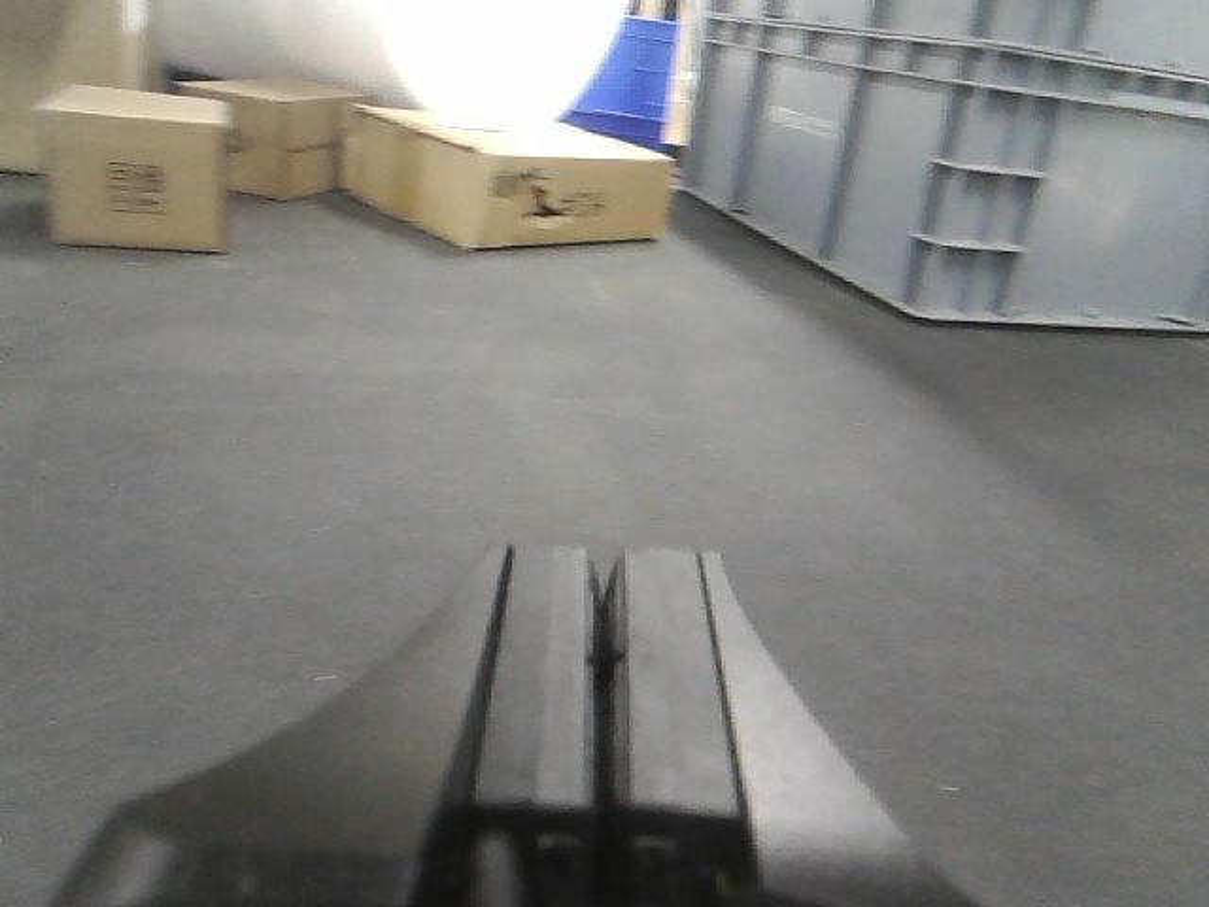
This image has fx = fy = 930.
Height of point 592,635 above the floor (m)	0.155
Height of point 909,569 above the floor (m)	0.000
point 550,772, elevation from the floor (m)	0.157
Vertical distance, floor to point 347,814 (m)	0.160
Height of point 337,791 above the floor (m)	0.159
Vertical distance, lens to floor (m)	0.214
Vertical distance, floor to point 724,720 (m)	0.158
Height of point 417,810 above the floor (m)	0.160
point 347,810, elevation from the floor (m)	0.159
